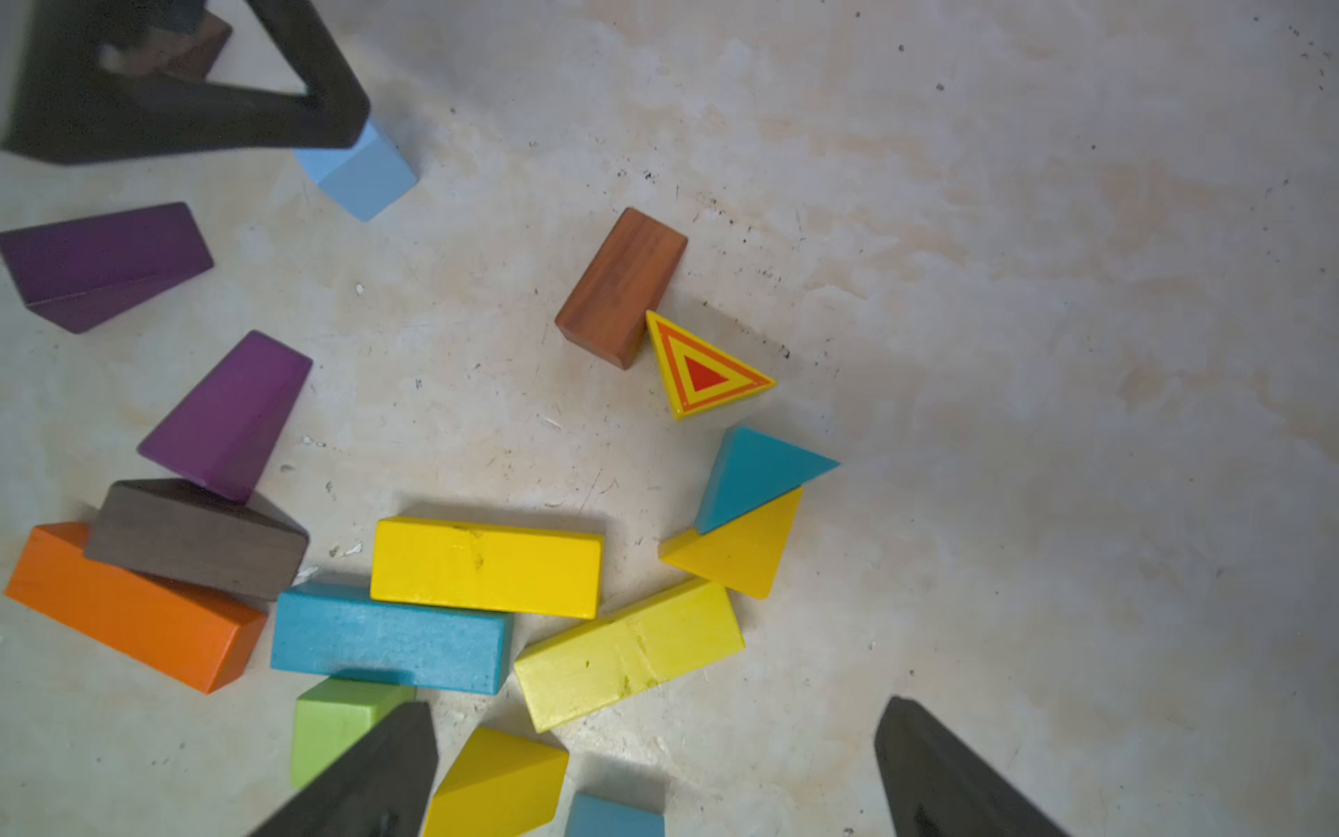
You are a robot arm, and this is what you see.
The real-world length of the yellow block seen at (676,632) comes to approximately 3.4 in.
